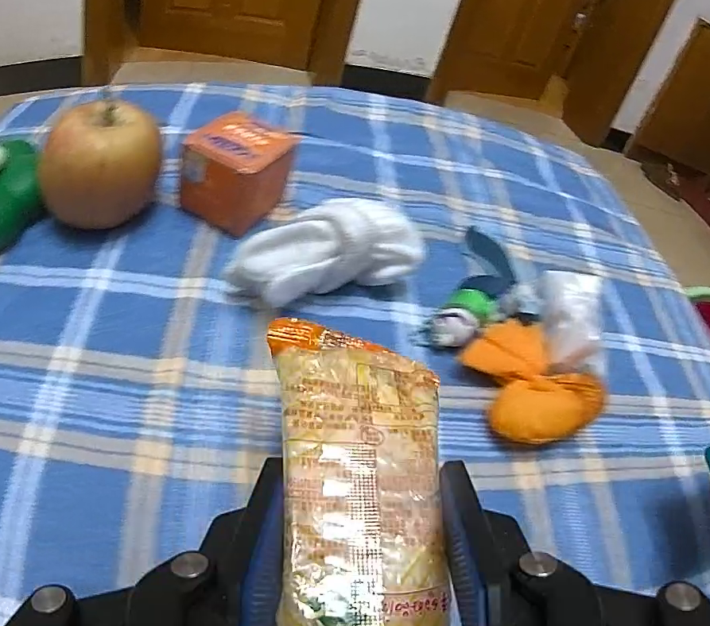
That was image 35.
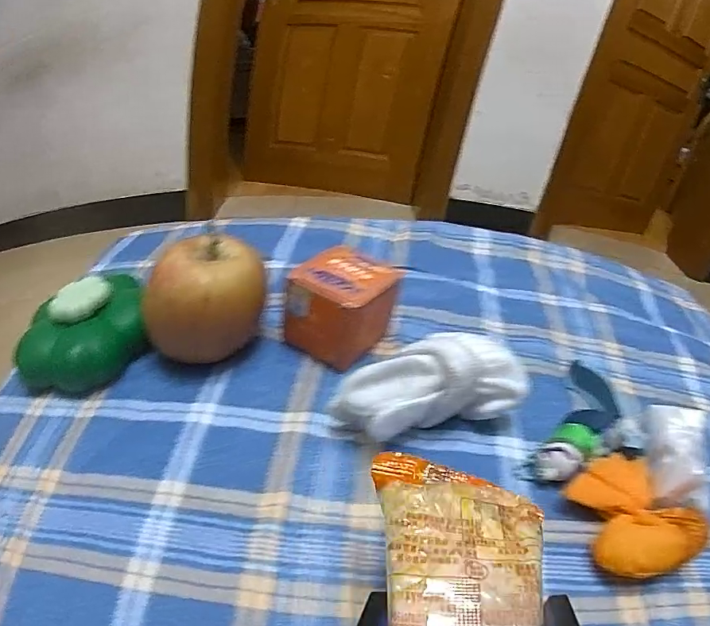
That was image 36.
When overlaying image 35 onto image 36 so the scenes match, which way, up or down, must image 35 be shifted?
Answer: down
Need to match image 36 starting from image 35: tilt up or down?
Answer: up
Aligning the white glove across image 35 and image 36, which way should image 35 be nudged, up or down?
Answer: down
